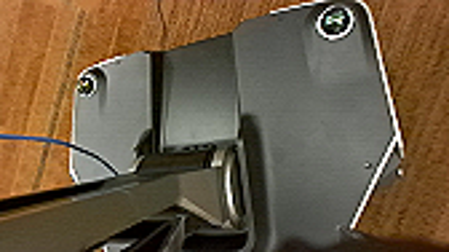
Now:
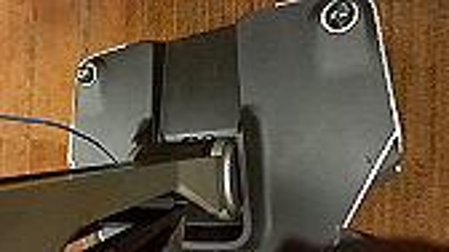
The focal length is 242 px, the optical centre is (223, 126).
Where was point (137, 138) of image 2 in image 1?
[138, 149]
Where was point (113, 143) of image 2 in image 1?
[114, 155]
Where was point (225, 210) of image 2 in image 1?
[228, 220]
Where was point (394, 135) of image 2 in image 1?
[394, 140]
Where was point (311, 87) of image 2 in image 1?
[309, 93]
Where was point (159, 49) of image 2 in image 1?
[156, 59]
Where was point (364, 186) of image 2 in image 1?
[367, 191]
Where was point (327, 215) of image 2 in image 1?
[330, 222]
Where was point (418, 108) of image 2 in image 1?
[416, 109]
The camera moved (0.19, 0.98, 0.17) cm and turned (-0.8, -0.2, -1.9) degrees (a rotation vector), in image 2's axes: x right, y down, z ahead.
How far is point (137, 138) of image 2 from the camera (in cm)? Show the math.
Same point in image 1: (138, 149)
Lens distortion: small
Without the rotation = (138, 149) rotated by (0.8, 0.2, 1.9) degrees = (138, 143)
Disparity in y = 143 - 138 = 5 px, too small to triangulate
Depth ~ 48.0 cm
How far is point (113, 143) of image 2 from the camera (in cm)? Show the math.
Same point in image 1: (114, 155)
Lens distortion: small
Without the rotation = (114, 155) rotated by (0.8, 0.2, 1.9) degrees = (114, 148)
Disparity in y = 148 - 143 = 5 px, too small to triangulate
Depth ~ 51.0 cm
